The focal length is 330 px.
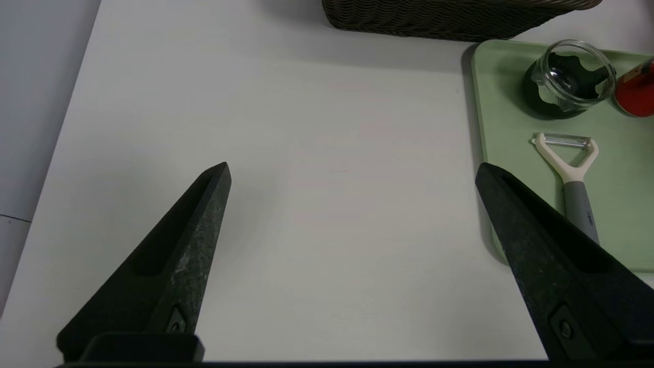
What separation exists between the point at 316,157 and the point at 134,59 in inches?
8.86

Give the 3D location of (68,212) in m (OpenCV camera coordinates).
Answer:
(-0.233, 0.028, 0.297)

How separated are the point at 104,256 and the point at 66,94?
18.2 cm

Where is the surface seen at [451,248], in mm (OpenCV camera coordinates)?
(124, 65, 318)

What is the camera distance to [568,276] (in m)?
0.075

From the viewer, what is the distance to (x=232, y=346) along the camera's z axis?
0.275 m

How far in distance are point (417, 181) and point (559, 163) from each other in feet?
0.508

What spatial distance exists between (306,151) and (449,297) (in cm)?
19.5

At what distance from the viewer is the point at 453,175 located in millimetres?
342

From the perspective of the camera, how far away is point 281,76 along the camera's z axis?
363mm

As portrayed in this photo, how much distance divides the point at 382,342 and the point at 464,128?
23.7 centimetres

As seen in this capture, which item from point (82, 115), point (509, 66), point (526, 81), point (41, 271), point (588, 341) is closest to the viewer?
point (588, 341)

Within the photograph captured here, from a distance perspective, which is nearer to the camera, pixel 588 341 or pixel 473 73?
pixel 588 341

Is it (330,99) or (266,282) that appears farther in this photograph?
(330,99)

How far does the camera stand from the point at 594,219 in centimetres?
33.9

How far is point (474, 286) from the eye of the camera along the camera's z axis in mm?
308

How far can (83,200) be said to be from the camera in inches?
11.88

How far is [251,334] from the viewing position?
27.9 centimetres

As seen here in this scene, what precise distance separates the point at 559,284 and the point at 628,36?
0.536 metres

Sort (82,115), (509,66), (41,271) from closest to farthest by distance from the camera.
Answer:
(41,271)
(82,115)
(509,66)

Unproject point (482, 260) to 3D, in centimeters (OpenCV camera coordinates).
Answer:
(15.3, 7.6, 31.7)

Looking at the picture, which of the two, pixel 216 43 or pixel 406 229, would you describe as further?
pixel 216 43

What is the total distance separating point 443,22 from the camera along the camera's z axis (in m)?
0.362
